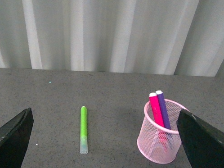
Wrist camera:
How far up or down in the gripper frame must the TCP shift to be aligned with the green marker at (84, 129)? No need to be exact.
down by 0.24 meters
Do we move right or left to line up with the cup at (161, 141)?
right
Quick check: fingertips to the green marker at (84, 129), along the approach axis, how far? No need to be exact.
0.22 meters
